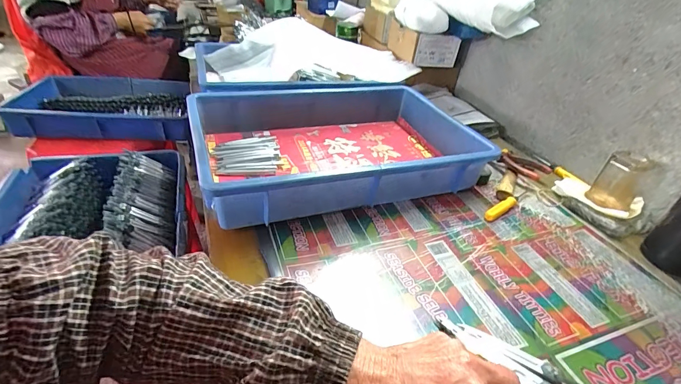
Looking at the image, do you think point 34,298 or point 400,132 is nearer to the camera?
point 34,298

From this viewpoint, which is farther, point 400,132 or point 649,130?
point 400,132

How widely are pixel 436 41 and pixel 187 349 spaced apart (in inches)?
28.99

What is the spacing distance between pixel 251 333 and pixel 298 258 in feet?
0.53

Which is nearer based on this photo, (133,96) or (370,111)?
(370,111)

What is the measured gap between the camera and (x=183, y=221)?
0.57 m

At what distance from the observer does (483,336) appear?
13.54 inches

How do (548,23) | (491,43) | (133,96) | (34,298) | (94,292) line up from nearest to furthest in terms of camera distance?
(34,298) < (94,292) < (548,23) < (491,43) < (133,96)

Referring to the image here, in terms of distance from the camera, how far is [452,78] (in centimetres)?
84.3

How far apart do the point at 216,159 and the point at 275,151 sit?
0.10 metres

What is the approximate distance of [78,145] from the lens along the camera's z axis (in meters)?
0.88

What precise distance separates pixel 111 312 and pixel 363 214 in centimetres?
32.0

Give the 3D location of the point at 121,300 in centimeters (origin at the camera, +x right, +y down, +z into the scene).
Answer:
(-15.1, 7.5, 23.8)

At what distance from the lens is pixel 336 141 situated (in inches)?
25.47

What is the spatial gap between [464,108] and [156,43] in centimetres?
112.3

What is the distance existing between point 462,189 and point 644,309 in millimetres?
262

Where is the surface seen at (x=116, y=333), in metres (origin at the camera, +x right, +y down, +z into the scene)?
(-0.155, 0.097, 0.238)

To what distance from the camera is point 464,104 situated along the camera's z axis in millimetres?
767

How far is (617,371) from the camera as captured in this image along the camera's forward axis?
0.34 m

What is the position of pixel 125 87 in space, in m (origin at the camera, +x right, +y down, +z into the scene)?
(-0.650, -0.317, 1.044)

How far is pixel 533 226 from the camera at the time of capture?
51.0 cm

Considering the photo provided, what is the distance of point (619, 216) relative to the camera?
50.8cm

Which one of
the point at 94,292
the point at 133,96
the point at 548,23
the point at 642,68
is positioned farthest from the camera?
the point at 133,96
